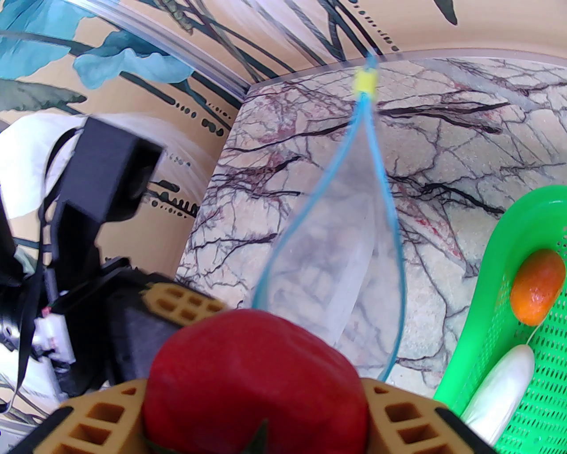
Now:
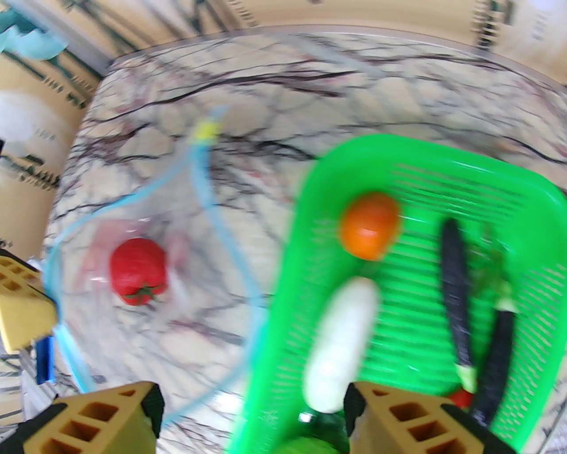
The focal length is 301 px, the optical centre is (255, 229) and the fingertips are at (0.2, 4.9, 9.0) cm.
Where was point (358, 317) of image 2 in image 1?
[515, 389]
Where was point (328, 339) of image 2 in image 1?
[480, 412]
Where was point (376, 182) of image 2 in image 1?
[551, 239]
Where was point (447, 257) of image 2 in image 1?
out of view
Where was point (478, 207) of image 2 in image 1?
out of view
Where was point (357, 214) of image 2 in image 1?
[531, 275]
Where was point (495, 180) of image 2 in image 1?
out of view
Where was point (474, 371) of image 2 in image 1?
out of view
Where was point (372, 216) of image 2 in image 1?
[543, 278]
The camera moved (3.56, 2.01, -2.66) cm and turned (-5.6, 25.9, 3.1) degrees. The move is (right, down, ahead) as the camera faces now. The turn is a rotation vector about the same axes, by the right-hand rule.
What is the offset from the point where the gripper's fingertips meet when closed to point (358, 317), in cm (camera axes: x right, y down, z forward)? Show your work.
Same point in image 1: (515, 389)
Lens distortion: too large to triangulate
Estimated depth ≈ 22.6 cm
Right of the camera ≈ 8.3 cm
Down from the camera ≈ 7.1 cm
Offset = (right, down, depth) − fingertips = (8.3, 7.1, 22.6) − (0.2, 4.9, 9.0) = (8.1, 2.2, 13.6) cm
Between the fingers? no
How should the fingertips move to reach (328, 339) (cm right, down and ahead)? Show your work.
Same point in image 1: (480, 412)
Lens distortion: too large to triangulate
Estimated depth ≈ 23.2 cm
Right of the camera ≈ 6.1 cm
Down from the camera ≈ 9.2 cm
Offset = (right, down, depth) − fingertips = (6.1, 9.2, 23.2) − (0.2, 4.9, 9.0) = (5.9, 4.3, 14.2) cm
Between the fingers? no
